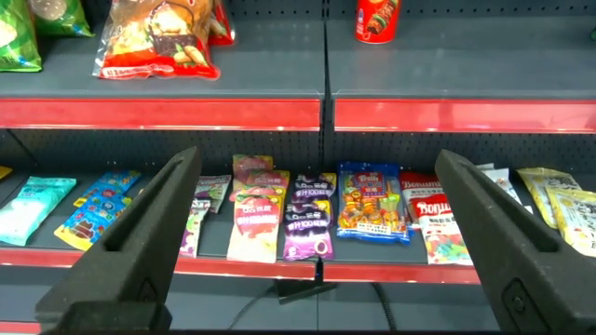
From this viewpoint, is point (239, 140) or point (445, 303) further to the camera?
point (445, 303)

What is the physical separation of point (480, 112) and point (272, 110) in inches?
9.78

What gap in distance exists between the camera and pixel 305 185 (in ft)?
2.497

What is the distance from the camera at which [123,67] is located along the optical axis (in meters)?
0.428

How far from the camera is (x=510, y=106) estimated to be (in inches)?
13.88

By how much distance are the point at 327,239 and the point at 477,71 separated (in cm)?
41.3

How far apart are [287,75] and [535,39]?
39.4 cm

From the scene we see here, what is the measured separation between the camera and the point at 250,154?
2.654 ft

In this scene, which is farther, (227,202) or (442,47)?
(227,202)

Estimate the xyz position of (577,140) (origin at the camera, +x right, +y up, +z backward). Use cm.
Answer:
(67.4, 8.2, -72.9)

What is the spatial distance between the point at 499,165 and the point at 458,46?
464 mm

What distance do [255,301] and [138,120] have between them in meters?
0.707

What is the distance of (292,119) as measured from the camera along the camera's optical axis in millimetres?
379

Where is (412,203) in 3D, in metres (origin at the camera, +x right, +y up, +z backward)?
(0.262, -0.065, -0.694)

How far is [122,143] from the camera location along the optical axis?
83.4 cm

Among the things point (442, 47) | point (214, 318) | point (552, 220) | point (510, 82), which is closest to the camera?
point (510, 82)

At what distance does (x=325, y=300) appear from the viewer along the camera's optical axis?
3.053ft

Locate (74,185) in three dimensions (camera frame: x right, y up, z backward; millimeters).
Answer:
(-637, -30, -867)

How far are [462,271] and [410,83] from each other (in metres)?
0.442

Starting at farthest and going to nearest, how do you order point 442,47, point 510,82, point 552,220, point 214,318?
point 214,318
point 552,220
point 442,47
point 510,82

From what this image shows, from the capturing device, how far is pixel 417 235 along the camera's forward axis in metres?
0.663

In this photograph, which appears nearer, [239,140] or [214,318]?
[239,140]

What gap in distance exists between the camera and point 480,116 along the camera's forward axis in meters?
0.359
